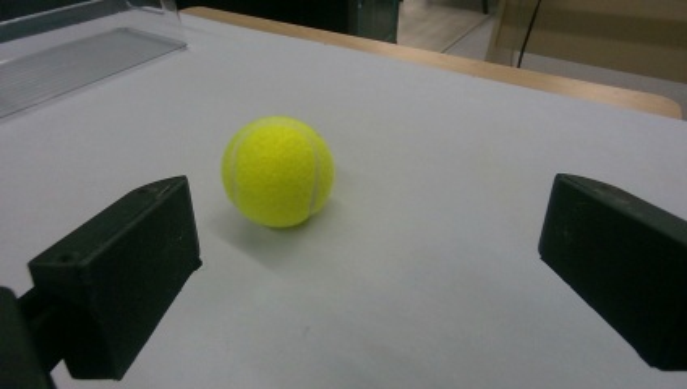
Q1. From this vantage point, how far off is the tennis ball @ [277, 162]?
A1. around 0.185 m

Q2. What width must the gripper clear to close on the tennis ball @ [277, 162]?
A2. around 0.063 m

